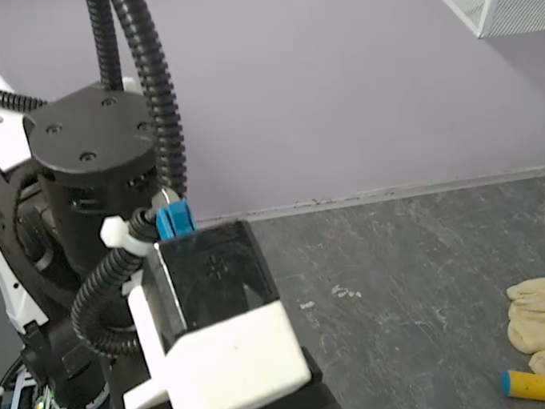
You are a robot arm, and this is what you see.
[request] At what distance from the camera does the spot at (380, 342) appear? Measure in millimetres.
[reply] about 659 millimetres
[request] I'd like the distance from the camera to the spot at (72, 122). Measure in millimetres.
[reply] about 227 millimetres
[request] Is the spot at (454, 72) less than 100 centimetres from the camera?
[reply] yes
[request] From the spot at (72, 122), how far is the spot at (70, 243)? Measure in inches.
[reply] about 1.9 inches
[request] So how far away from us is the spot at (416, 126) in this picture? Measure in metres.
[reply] about 0.841 metres
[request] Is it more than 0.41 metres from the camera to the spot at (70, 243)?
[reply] no
